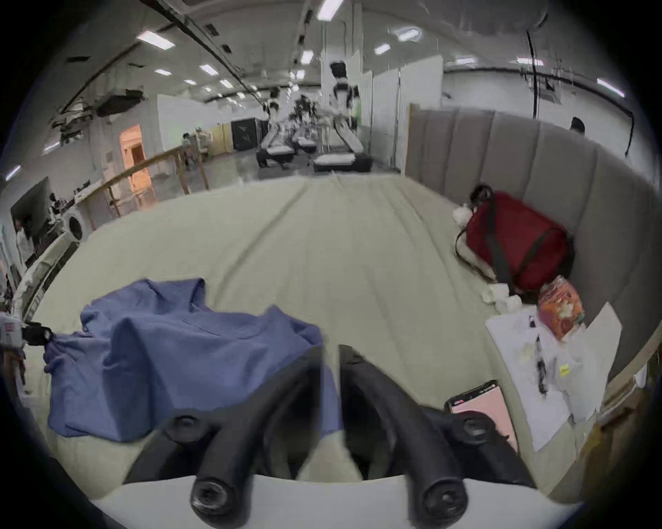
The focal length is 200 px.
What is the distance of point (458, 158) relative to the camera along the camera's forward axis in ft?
1.610

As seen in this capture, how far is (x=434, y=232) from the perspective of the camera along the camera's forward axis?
408mm

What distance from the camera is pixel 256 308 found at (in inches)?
9.96

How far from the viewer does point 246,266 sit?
0.324 metres

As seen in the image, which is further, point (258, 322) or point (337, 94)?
point (337, 94)

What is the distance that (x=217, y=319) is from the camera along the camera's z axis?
213mm

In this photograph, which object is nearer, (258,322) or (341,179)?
(258,322)

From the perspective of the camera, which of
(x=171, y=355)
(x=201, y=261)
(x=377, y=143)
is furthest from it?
(x=377, y=143)

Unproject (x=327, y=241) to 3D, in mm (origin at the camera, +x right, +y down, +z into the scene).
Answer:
(-7, -44, 379)

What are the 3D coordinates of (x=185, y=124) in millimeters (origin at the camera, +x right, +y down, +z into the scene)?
(-5492, -5288, 4694)

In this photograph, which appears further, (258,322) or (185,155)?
(185,155)

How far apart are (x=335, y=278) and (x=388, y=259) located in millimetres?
105

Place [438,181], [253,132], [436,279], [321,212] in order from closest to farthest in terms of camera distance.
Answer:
[436,279], [321,212], [438,181], [253,132]

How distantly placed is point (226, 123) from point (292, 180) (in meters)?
7.786

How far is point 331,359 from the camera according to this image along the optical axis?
0.706 ft

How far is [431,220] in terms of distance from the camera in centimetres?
45.5

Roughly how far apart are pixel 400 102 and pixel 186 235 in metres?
3.230

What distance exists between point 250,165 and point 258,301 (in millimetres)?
4530

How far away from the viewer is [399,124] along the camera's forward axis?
7.726 ft

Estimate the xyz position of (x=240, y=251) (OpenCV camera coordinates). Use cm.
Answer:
(-17.8, -2.5, 35.9)

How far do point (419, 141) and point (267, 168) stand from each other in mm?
3271

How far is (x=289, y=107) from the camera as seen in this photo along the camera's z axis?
2.749 meters

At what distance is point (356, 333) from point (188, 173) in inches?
266.43
